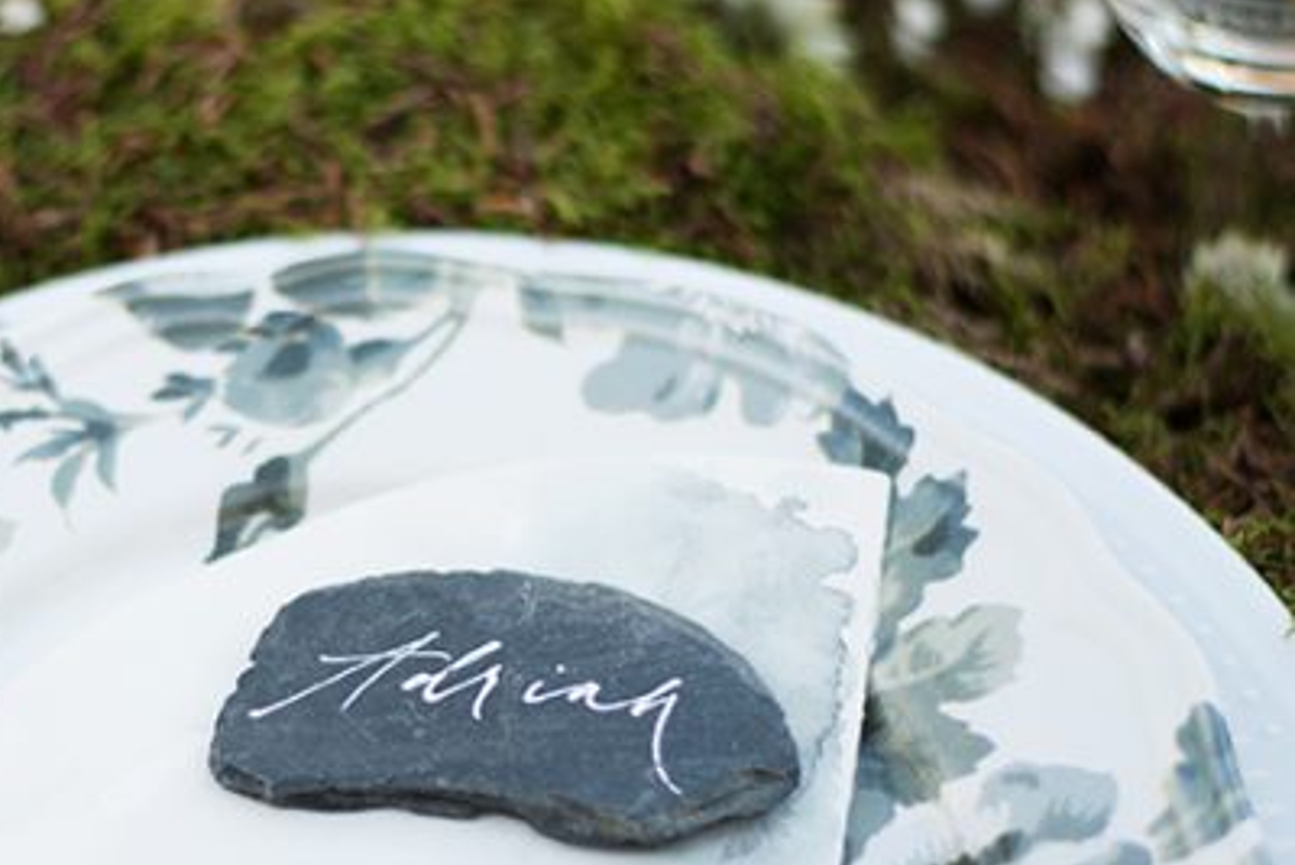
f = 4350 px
Operator: How long is the stone seen at x=503, y=711 in reality? Roughly is fine.
Robot: 3 in.
